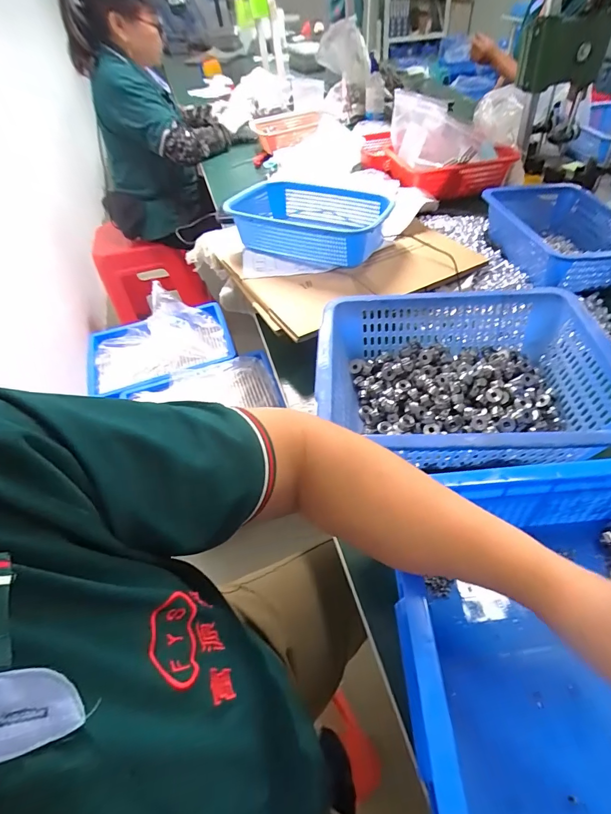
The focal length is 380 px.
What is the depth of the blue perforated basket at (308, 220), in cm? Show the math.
Edges: (223, 209), (382, 234)
Real size ~ 31.0 cm
Apparent size = sqrt((382 - 223)**2 + (234 - 209)**2) = 161 px
Depth = focal length * real size / apparent size = 380 * 31.0 / 161 = 73.2 cm
